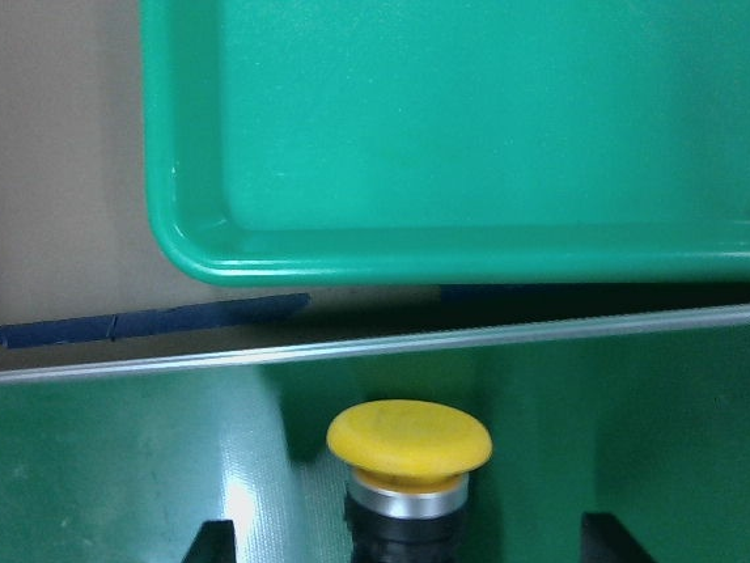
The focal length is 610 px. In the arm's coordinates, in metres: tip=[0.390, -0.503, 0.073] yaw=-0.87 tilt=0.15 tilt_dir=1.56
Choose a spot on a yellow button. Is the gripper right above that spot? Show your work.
Yellow button: pixel (405, 441)
Where the gripper would land: (404, 533)
Offset right in the picture ≈ 0.001 m
Offset up in the picture ≈ 0.026 m
Picture right, in the arm's axes = (cos(yaw), sin(yaw)) = (cos(-0.87), sin(-0.87)) = (0.645, -0.764)
Picture up, in the arm's axes = (-sin(yaw), cos(yaw)) = (0.764, 0.645)
Move = offset right × picture right + offset up × picture up = 0.001 × (0.645, -0.764) + 0.026 × (0.764, 0.645) = (0.021, 0.016) m
New position = tip + move = (0.390, -0.503) + (0.021, 0.016) = (0.411, -0.487) m
Distance to move = √(0.021² + 0.016²) = 0.026 m
Lined up (within 0.02 m)? 0.026 ≥ 0.02, so no
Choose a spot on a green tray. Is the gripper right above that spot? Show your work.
Green tray: pixel (397, 140)
Where the gripper would land: (404, 533)
Offset right in the picture ≈ -0.003 m
Offset up in the picture ≈ 0.122 m
Picture right, in the arm's axes = (cos(yaw), sin(yaw)) = (cos(-0.87), sin(-0.87)) = (0.645, -0.764)
Picture up, in the arm's axes = (-sin(yaw), cos(yaw)) = (0.764, 0.645)
Move = offset right × picture right + offset up × picture up = -0.003 × (0.645, -0.764) + 0.122 × (0.764, 0.645) = (0.091, 0.081) m
New position = tip + move = (0.390, -0.503) + (0.091, 0.081) = (0.481, -0.422) m
Distance to move = √(0.091² + 0.081²) = 0.122 m
Lined up (within 0.02 m)? 0.122 ≥ 0.02, so no
